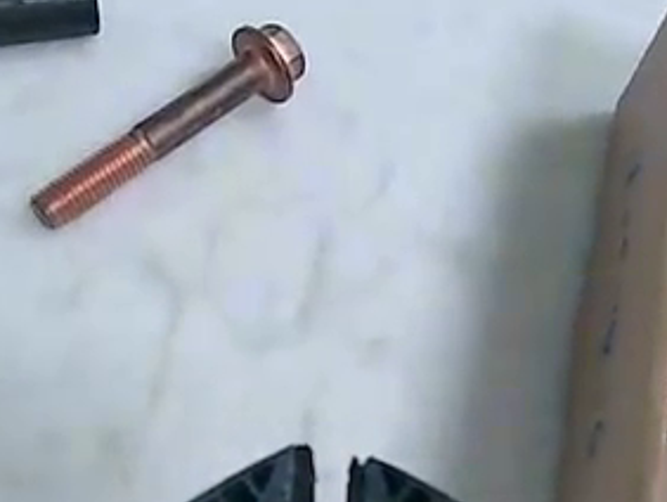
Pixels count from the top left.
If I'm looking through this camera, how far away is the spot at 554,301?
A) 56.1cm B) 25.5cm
B

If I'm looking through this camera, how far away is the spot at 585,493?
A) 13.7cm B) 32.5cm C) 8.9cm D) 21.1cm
D

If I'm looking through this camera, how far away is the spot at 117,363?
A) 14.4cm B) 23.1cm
B

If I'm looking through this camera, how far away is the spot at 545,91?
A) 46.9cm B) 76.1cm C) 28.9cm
C

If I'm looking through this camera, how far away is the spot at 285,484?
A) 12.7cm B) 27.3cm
A

